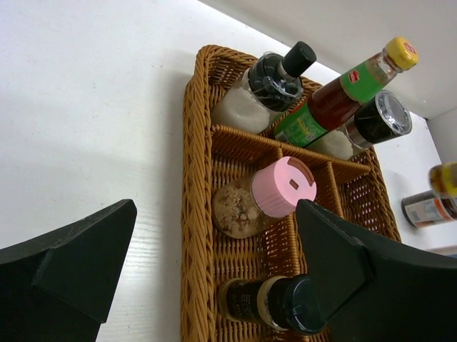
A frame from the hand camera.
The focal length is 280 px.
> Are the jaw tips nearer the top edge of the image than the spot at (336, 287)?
yes
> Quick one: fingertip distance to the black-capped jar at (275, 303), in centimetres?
roughly 10.0 cm
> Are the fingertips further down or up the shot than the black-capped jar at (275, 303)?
up
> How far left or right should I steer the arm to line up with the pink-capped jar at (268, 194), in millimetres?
right 42 mm
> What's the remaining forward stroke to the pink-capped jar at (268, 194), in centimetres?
roughly 5.3 cm
